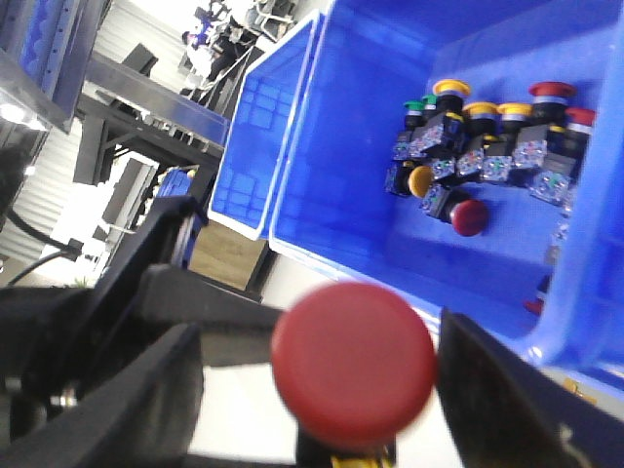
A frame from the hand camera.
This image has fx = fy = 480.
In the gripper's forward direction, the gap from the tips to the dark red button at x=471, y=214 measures 35.8 cm.
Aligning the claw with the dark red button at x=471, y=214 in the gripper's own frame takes 15.7 cm to the right and 9.0 cm down.
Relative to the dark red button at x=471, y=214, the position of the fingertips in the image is lower.
